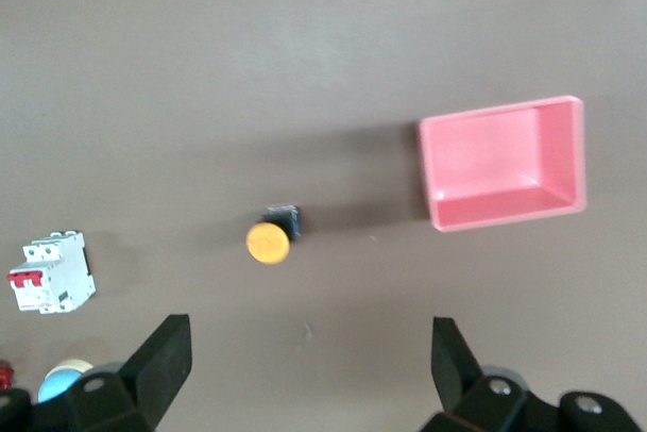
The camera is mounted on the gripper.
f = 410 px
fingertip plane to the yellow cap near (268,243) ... 22.7 cm
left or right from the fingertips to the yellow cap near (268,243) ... left
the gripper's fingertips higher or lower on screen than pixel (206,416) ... higher
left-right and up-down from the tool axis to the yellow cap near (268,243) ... left by 5.8 cm / down by 2.8 cm
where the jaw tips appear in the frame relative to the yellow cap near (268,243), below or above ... below
